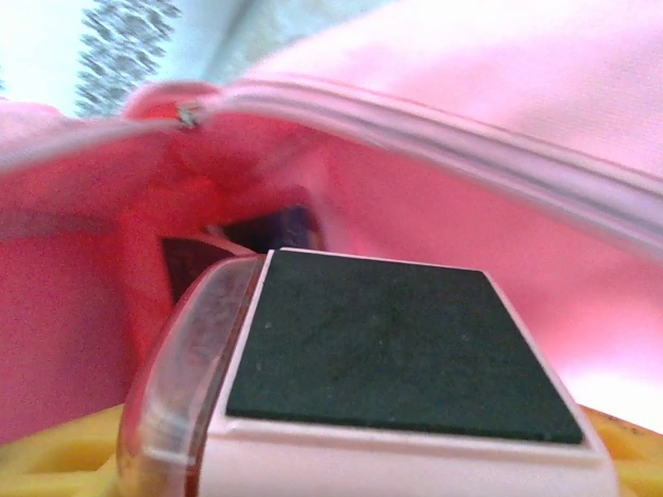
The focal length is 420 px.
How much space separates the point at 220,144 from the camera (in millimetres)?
206

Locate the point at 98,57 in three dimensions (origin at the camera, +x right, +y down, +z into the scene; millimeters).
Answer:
(-222, -182, 395)

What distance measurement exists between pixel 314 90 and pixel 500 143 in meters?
0.053

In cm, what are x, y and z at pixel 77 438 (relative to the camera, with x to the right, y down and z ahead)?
(-4.4, 3.3, 7.1)

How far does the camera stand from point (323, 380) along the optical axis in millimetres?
61

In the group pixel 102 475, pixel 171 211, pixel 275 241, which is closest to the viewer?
pixel 102 475

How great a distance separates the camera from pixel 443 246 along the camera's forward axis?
0.163 metres

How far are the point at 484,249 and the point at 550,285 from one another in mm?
25

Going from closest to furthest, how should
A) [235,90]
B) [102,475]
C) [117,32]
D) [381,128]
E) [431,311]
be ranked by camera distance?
[102,475] → [431,311] → [381,128] → [235,90] → [117,32]

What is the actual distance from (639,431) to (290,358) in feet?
0.196

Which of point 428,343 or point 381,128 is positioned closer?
point 428,343

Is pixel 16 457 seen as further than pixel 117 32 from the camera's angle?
No

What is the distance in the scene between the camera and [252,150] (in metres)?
0.213

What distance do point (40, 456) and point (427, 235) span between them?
139 millimetres

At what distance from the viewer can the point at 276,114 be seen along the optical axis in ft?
0.426

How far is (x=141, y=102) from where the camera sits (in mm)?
182

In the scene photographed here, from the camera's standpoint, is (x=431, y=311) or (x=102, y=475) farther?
(x=431, y=311)

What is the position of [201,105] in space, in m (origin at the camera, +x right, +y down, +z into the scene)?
(-0.055, -0.061, 0.178)

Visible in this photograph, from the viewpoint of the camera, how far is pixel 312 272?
88 mm

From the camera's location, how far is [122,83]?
44.2 cm

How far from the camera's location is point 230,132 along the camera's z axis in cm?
19.5

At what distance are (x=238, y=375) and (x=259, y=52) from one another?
350 millimetres
